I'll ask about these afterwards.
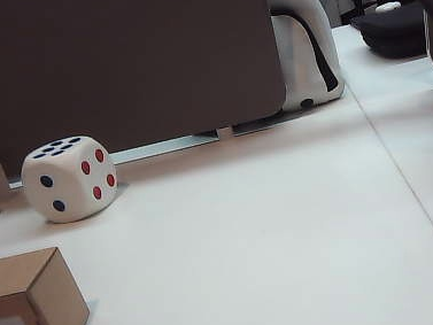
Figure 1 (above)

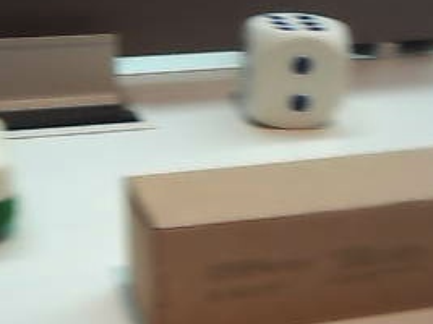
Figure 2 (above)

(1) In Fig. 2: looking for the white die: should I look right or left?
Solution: right
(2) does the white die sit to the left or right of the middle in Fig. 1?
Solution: left
